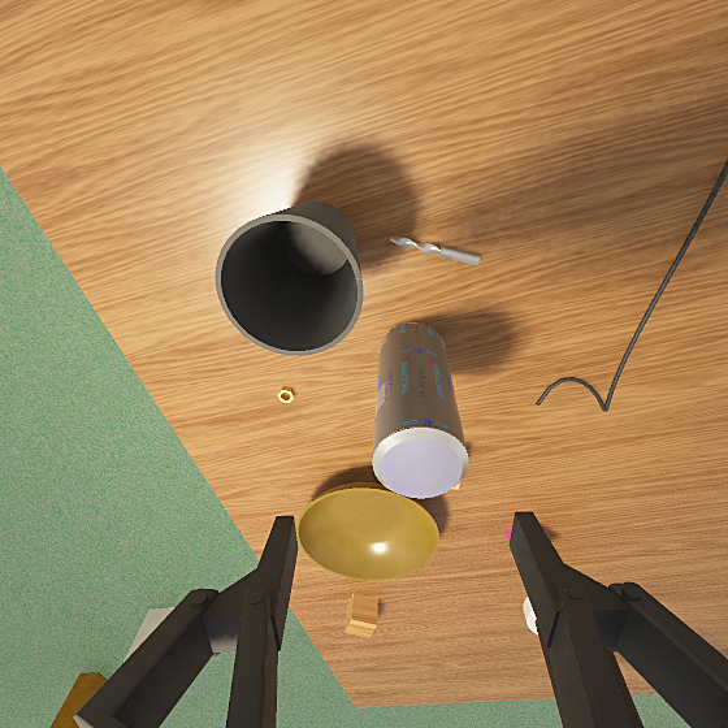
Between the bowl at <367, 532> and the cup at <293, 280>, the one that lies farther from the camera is the bowl.
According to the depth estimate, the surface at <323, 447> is 406 mm from the camera.
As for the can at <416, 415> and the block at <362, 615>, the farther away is the block.
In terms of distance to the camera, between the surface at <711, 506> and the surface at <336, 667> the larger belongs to the surface at <336, 667>.
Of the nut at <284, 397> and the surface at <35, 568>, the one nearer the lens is the nut at <284, 397>.
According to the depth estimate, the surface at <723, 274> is 297 mm from the camera.
